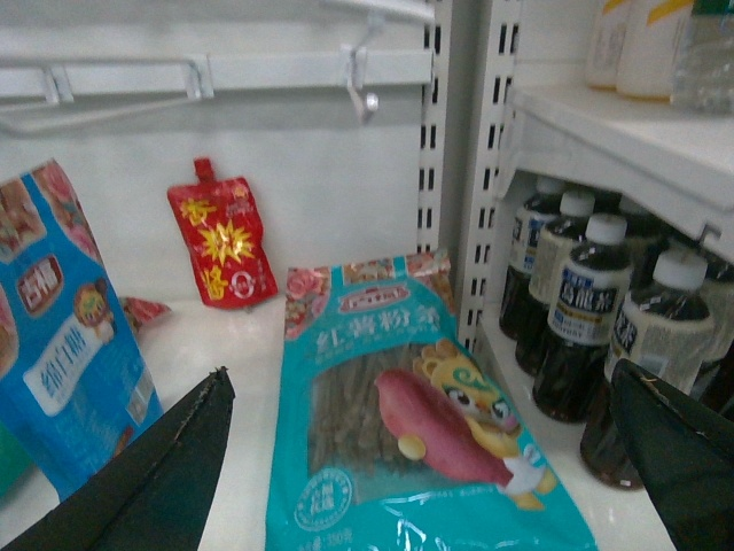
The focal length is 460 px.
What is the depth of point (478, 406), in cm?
36.2
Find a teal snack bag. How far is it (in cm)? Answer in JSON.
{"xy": [403, 426], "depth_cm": 33.7}
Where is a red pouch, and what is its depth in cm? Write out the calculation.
Pixel: (224, 235)
Opposite edges: (198, 158), (247, 306)
Apparent size = sqrt((247 - 198)^2 + (306 - 158)^2) = 156 px
Actual size ≈ 17.5 cm
Distance from the camera = focal length * actual size / apparent size = 460 * 17.5 / 156 = 51.6 cm
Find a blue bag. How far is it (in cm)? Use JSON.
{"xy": [62, 346], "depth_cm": 28.6}
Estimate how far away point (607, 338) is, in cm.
41.0
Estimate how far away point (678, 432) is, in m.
0.081
